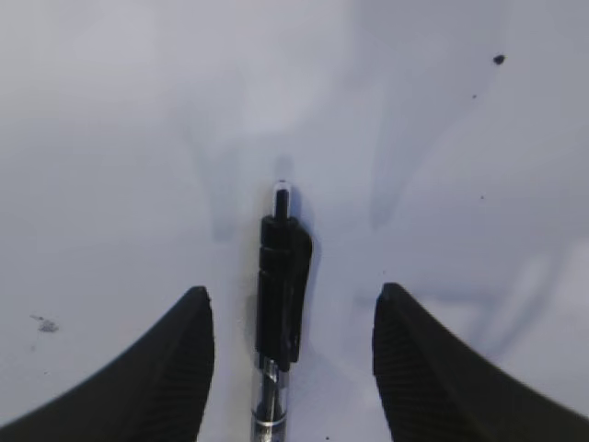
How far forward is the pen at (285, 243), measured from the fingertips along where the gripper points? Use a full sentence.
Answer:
Along the gripper's pointing direction, the pen lies ahead of the fingertips by 1.6 cm.
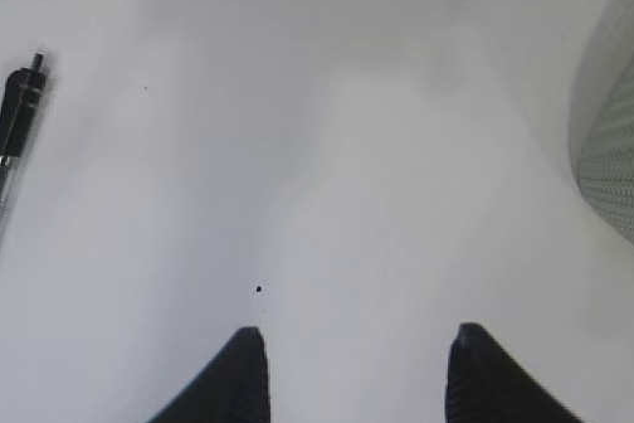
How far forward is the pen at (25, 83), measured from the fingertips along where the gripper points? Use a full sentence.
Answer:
Along the gripper's pointing direction, the pen at (25, 83) lies ahead of the fingertips by 20.3 cm.
